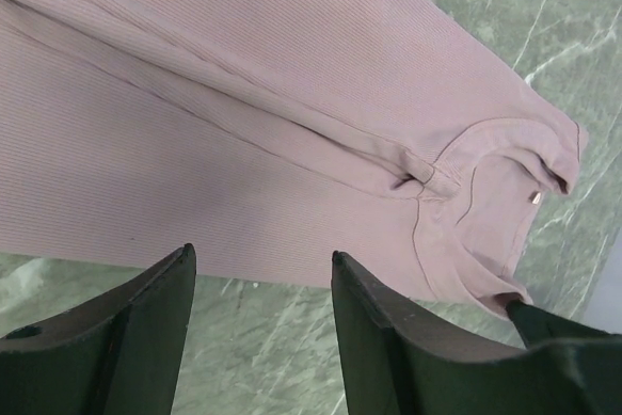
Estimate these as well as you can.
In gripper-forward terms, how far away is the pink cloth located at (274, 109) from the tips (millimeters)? 101 mm
